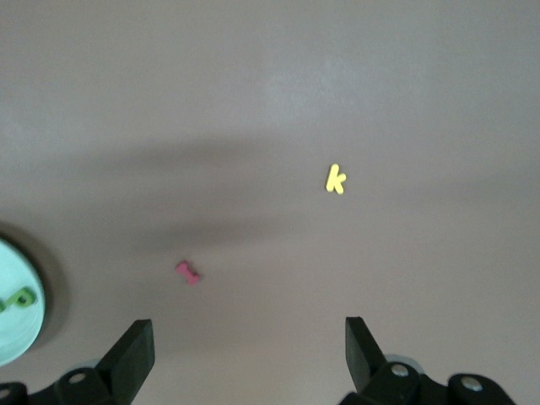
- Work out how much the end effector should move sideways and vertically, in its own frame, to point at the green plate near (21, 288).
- Left 314 millimeters, then down 81 millimeters
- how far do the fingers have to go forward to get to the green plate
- Approximately 254 millimeters
